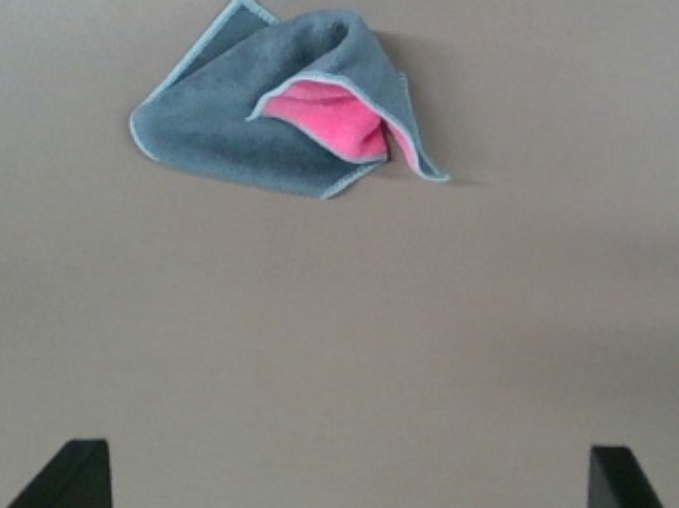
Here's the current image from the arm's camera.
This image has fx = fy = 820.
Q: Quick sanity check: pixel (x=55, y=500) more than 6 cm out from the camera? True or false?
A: true
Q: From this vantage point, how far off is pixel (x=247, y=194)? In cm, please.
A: 56.7 cm
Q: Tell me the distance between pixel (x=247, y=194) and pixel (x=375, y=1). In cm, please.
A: 15.8 cm
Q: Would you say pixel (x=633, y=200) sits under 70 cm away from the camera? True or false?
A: true
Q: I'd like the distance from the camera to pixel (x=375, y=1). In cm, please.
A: 52.8 cm
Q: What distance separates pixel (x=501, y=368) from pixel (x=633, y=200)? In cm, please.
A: 15.1 cm
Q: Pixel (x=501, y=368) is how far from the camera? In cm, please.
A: 58.4 cm
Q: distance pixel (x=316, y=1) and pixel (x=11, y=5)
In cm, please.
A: 20.3 cm
